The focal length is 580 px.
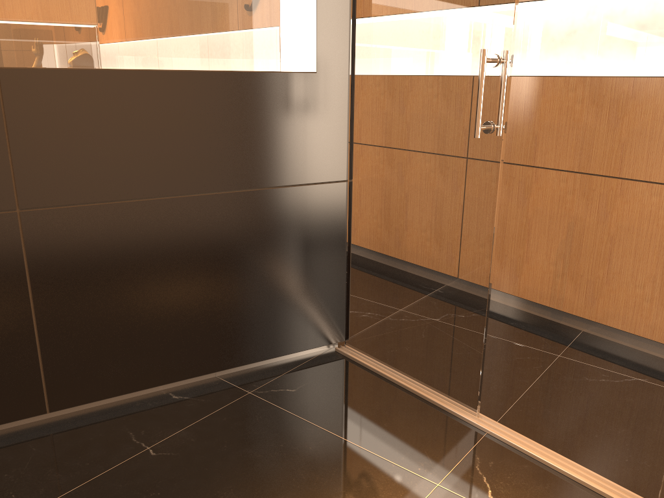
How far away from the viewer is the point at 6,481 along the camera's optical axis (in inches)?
82.8

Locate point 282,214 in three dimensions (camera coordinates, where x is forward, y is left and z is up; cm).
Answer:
(275, 24, 17)

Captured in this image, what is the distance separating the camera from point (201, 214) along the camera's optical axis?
2548mm

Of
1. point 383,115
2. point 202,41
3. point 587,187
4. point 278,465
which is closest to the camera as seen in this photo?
point 278,465

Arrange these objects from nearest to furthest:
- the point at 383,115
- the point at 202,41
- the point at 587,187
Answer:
the point at 202,41, the point at 383,115, the point at 587,187

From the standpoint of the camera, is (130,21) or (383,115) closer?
(130,21)

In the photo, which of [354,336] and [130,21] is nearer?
[130,21]

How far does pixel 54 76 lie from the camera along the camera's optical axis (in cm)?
213

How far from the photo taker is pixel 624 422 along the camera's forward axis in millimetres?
2509

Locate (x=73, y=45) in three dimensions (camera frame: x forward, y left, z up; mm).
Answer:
(2140, 962, 756)

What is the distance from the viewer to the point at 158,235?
8.12 ft

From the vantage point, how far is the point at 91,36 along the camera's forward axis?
216cm

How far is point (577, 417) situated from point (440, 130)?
140cm

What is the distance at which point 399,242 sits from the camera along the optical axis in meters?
2.68

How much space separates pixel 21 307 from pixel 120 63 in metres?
1.04

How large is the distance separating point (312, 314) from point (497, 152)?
1.29 m

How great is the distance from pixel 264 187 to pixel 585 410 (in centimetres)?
178

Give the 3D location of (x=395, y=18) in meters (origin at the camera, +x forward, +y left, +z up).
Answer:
(2.45, -0.27, 0.98)

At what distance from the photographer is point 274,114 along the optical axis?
2.60 meters

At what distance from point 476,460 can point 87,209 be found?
183 centimetres

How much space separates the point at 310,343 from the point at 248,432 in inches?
27.9

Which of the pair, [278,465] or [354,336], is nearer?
[278,465]

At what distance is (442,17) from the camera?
2272 mm
